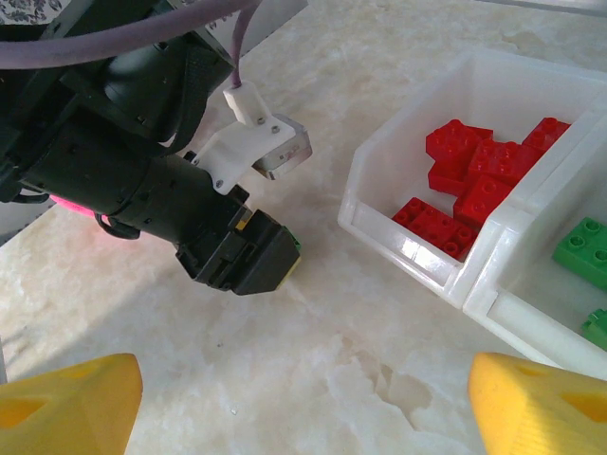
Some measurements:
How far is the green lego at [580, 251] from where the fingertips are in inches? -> 9.4 inches away.
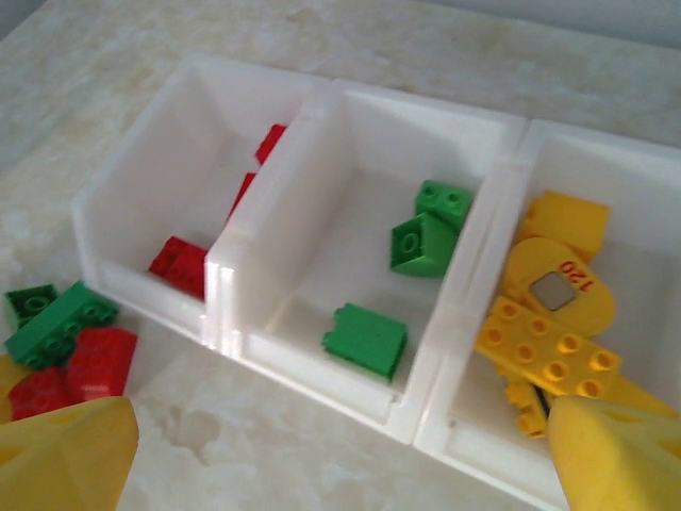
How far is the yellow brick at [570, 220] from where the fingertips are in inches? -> 8.3 inches away.
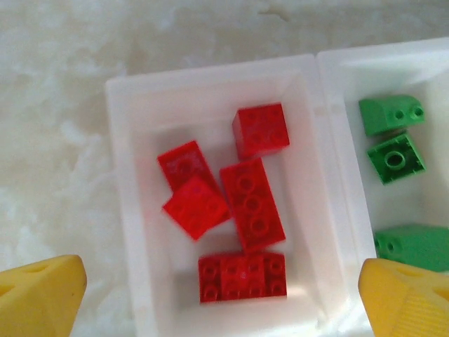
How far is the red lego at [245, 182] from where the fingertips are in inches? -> 4.5 inches away.
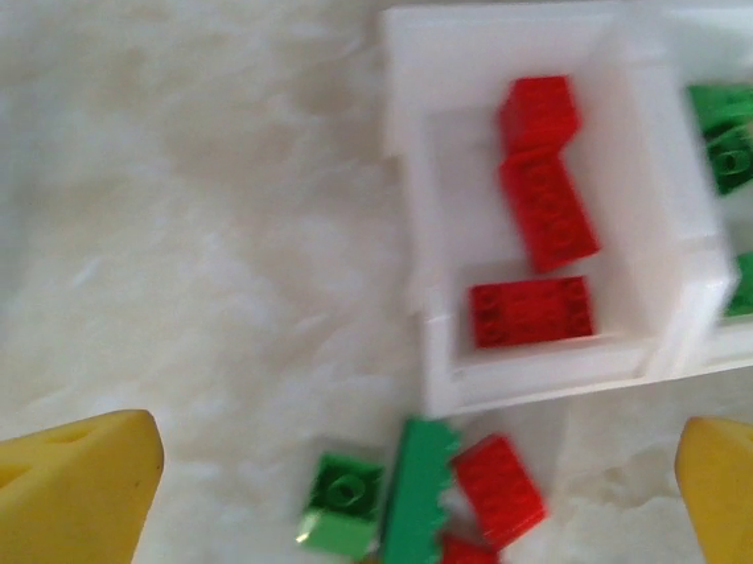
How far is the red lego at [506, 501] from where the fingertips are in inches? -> 6.8 inches away.
